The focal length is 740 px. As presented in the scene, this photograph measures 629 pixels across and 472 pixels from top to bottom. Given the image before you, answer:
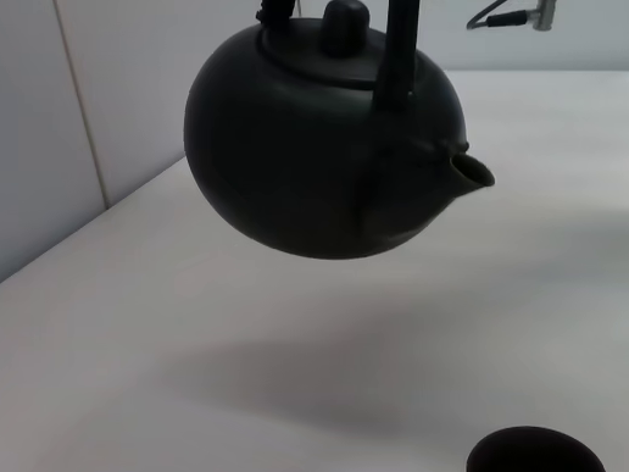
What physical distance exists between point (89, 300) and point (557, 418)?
0.305 meters

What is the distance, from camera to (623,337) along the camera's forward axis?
401 millimetres

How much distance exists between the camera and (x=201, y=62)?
0.739m

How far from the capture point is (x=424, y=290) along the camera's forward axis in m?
0.464

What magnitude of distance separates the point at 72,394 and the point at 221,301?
4.29 inches

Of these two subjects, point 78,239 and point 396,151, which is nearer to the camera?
point 396,151

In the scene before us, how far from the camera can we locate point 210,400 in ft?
1.287

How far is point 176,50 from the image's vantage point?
0.699 m

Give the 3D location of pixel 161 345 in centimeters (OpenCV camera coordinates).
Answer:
(-9.1, 6.5, 44.3)

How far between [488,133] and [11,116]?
0.411m

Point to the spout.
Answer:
(468, 170)

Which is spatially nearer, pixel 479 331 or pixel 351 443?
pixel 351 443

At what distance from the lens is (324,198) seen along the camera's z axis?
29.0 cm

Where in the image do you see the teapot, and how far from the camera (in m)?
(324,144), 0.285 m

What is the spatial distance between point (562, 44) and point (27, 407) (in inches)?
27.07

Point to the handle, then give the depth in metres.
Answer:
[401,29], 0.268 metres

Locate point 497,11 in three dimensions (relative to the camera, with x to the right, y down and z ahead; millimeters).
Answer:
(209, -256, 847)

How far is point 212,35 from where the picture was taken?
2.470 feet

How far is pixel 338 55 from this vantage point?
29.7 centimetres

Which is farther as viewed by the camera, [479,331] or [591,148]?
[591,148]
